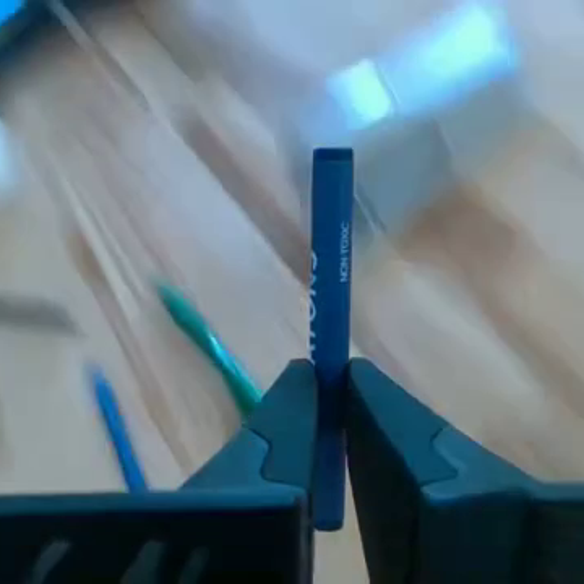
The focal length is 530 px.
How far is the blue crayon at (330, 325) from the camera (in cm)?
9.7
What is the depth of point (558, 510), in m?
0.035
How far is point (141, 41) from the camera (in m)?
0.425
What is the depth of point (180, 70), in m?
0.384
